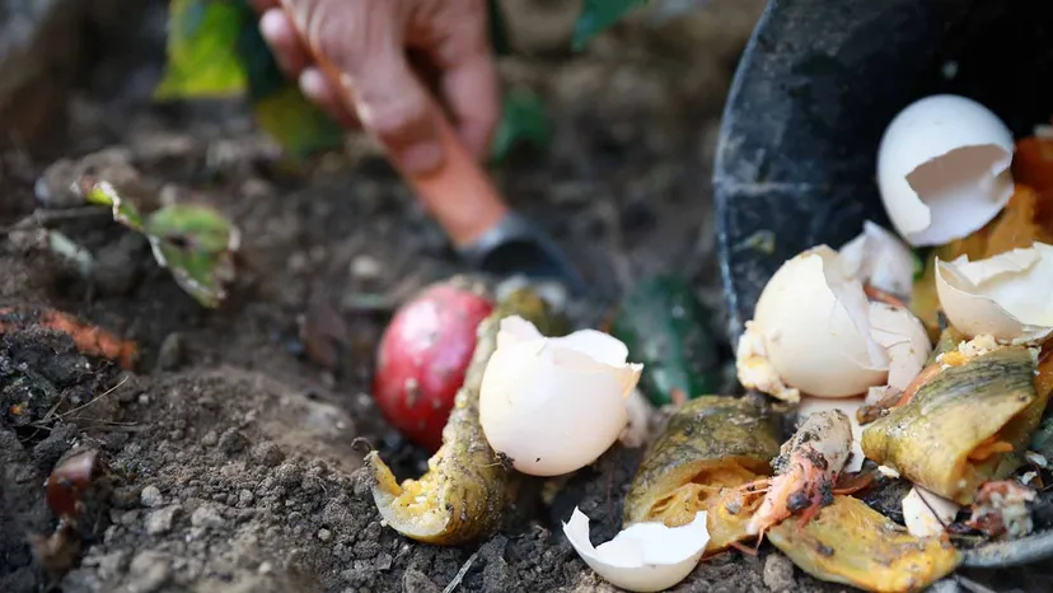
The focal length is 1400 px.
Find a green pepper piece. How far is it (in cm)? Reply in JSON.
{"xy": [669, 339], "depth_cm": 48.6}
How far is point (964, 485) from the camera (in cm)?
37.6
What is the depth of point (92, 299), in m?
0.463
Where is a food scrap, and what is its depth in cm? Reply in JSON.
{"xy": [462, 453], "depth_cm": 41.3}
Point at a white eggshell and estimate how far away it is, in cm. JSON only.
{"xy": [555, 397], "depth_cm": 40.0}
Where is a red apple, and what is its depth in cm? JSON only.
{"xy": [427, 358], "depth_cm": 46.3}
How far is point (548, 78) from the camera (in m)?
0.660
